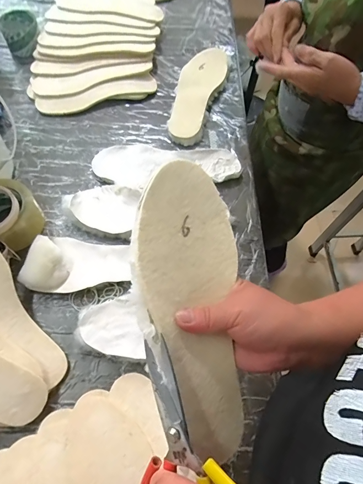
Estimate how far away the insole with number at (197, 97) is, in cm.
71.6
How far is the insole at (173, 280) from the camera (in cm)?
28.6
